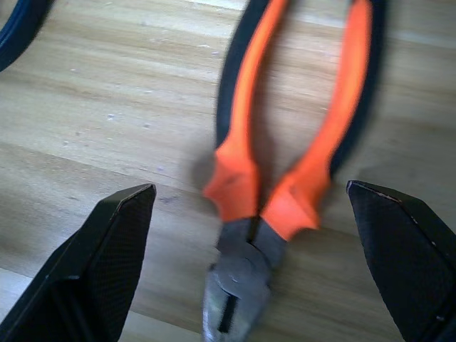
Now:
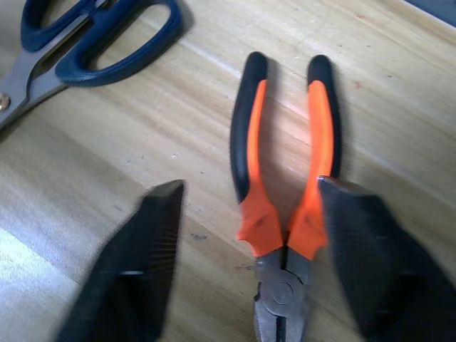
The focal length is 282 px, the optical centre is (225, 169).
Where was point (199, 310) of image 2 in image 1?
[193, 277]
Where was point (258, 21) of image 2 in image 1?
out of view
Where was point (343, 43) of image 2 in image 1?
out of view
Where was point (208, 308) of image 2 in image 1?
[203, 273]
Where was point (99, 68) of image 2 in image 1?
out of view
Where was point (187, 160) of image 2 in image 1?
[126, 119]
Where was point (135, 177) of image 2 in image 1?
[78, 159]
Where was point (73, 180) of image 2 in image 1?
[17, 185]
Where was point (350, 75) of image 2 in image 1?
out of view
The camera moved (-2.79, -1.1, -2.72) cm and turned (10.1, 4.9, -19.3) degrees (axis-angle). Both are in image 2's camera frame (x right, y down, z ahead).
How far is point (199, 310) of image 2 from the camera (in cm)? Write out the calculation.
Same point in image 1: (193, 277)
Lens distortion: small
With the camera's turn undone = (193, 277) rotated by (-10.1, -4.9, 19.3) degrees = (118, 317)
Shift in x = 118 - 199 = -81 px
Pixels from centre = 118 - 225 = -107 px
Depth = (focal length * move right - pixels from centre * move ahead) / shift = (282 * (-2.79) - (-107) * (-2.72)) / (-81) = (-786.78 - 291.04) / (-81) = -1077.82 / (-81) = 13.3 cm
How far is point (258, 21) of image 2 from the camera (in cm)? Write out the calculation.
Same point in image 1: out of view, so can't triangulate
Depth by eye ~ 16.9 cm
